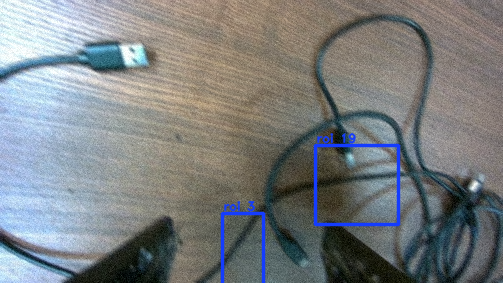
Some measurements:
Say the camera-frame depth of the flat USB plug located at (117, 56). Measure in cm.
14.1 centimetres

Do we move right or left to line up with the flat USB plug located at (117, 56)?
left

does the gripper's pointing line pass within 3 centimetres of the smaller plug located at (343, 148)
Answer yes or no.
no

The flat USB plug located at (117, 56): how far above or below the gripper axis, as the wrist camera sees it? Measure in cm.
up 5.3 centimetres

